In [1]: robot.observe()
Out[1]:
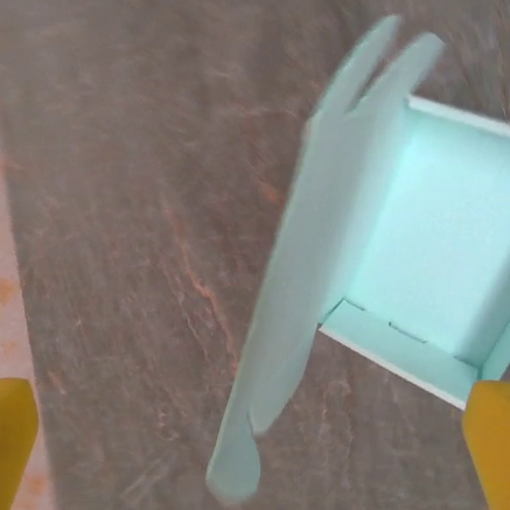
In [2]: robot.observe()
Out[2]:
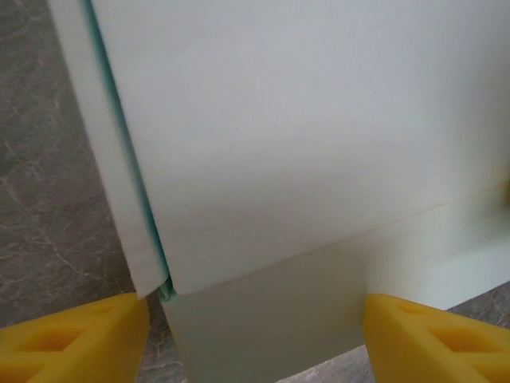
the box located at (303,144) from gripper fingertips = 5.0 centimeters
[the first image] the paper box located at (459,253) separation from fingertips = 23.5 centimeters
